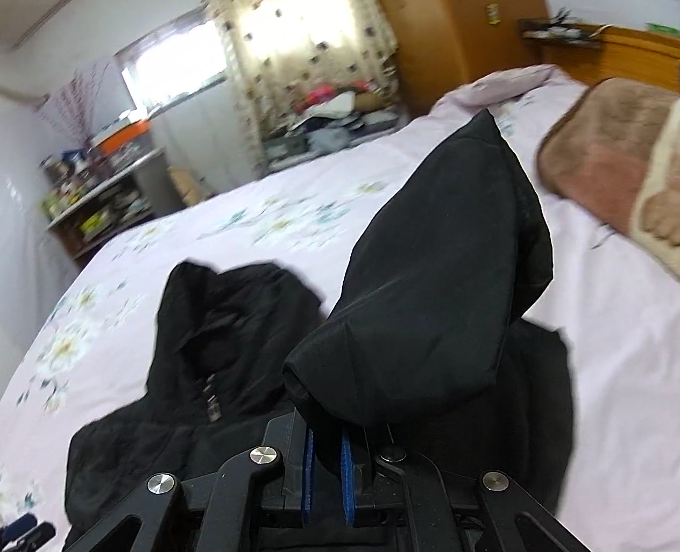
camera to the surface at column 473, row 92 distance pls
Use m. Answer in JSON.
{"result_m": 0.887}
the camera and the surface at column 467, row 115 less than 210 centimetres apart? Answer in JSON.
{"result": true}
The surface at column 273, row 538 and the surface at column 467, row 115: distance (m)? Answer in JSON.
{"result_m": 1.229}
